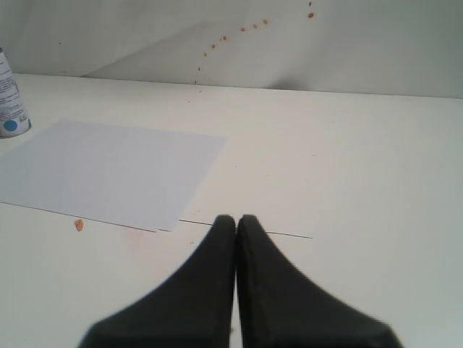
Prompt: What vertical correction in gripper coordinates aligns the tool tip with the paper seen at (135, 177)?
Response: Down 0.113 meters.

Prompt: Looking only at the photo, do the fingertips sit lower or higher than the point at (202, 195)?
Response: Lower.

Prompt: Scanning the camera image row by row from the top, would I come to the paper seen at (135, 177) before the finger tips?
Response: Yes.

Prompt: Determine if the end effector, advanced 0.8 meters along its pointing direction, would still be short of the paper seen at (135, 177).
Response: No.

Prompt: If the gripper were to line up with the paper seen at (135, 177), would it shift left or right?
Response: left

